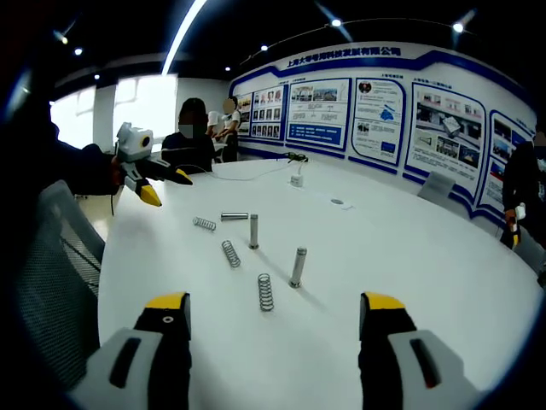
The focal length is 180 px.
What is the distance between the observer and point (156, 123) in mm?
3352

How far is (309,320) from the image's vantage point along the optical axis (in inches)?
6.74

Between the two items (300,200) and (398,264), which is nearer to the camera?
(398,264)

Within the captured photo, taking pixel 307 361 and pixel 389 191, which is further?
pixel 389 191

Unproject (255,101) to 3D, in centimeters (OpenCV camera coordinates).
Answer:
(-44.0, -238.0, 336.0)

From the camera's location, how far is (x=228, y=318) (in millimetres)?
166

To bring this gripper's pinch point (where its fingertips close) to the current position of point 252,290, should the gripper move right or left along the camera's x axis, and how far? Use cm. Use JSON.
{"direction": "left", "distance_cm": 3.3}

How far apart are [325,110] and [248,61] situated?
2740mm

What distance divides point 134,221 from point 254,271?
0.310 meters

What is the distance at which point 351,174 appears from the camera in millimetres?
946

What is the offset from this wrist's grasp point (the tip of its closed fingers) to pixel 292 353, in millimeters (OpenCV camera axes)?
(12, 75, 8)

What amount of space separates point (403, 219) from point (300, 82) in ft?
9.355

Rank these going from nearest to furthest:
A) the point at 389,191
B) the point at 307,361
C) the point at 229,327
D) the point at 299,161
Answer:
the point at 307,361, the point at 229,327, the point at 389,191, the point at 299,161

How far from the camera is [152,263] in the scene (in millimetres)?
220

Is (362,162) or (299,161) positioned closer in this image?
(299,161)

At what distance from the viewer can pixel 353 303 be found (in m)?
0.192

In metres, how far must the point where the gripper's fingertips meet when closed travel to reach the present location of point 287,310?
0.079

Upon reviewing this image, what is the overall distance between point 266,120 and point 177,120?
8.027ft

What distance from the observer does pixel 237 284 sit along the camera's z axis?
21.5 cm

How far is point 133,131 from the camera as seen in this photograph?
0.769 feet

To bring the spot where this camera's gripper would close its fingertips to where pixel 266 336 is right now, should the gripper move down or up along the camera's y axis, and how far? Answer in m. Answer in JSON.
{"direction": "down", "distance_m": 0.065}

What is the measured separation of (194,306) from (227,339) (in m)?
0.058

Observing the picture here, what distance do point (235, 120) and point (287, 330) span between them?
8.559 feet

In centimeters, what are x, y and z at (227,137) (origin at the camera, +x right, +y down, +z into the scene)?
(-70.1, -106.1, 238.9)

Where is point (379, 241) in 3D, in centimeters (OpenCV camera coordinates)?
(21.8, 6.3, 33.2)

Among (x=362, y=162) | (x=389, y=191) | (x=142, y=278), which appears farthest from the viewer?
(x=362, y=162)

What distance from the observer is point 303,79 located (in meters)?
2.311
